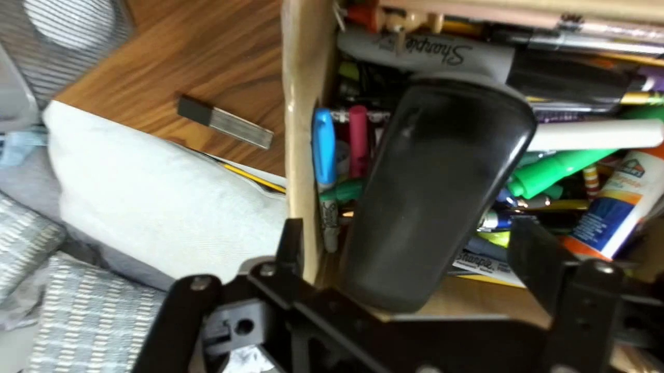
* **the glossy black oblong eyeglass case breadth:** 2 inches
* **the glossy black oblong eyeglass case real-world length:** 5 inches
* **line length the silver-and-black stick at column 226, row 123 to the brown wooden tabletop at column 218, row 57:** 2 inches
